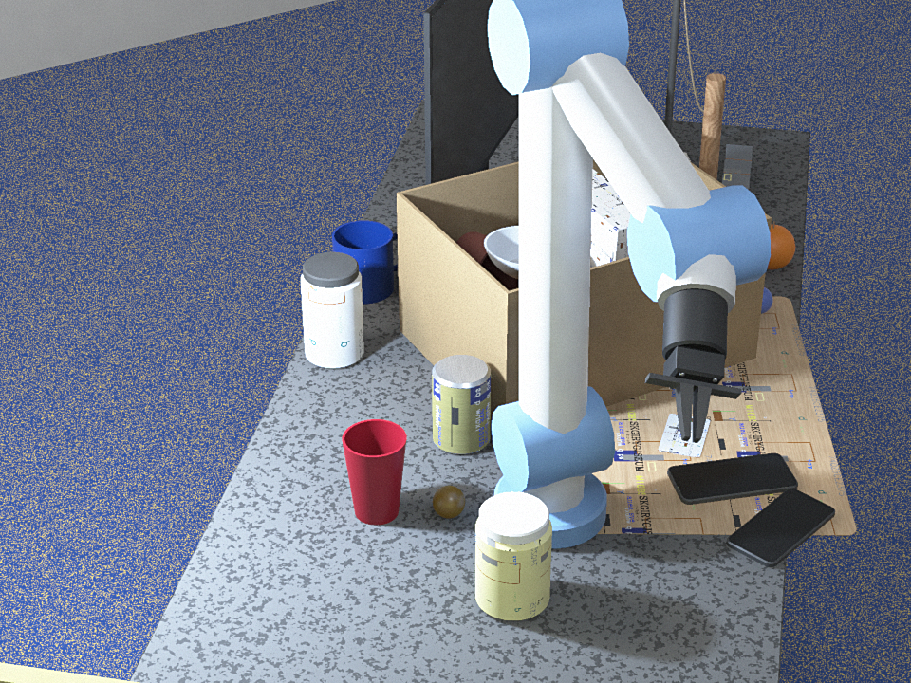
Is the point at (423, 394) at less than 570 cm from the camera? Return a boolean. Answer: true
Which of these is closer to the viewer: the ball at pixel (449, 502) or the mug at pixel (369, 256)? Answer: the ball
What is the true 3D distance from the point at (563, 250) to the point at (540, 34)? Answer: 26 cm
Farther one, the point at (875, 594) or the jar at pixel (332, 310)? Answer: the point at (875, 594)
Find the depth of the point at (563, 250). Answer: 187 cm
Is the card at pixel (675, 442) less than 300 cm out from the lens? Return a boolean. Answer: true
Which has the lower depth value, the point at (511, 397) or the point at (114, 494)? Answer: the point at (511, 397)
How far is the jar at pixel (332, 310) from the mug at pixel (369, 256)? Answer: 18 cm
